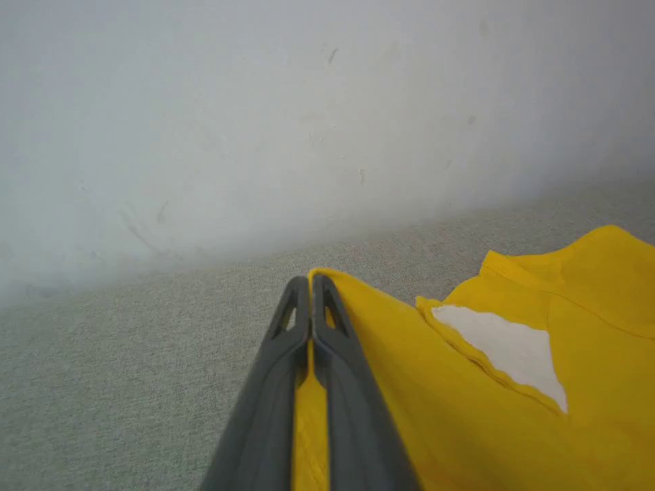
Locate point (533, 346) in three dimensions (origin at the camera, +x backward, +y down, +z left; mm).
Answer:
(-189, 56, -114)

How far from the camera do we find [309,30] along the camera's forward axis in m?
0.283

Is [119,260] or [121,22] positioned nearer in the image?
[121,22]

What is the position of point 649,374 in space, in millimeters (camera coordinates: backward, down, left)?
(-168, 66, -164)

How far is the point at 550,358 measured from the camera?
182 millimetres

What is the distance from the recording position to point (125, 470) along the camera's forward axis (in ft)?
0.523

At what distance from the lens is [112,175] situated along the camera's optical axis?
338 millimetres

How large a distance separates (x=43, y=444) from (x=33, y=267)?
31.1 cm

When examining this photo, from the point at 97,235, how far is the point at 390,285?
13.34 inches

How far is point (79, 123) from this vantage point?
0.300 metres

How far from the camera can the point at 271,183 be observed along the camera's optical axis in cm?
37.5

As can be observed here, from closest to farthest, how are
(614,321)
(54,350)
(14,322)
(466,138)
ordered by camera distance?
(614,321), (54,350), (14,322), (466,138)

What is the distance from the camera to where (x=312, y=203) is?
0.401 metres

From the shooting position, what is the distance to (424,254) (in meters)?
0.281

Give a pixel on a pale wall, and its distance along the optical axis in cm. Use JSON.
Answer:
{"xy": [230, 123], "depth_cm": 32.4}

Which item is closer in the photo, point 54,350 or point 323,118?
point 54,350

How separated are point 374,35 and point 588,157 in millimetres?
325

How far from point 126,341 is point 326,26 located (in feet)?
0.958
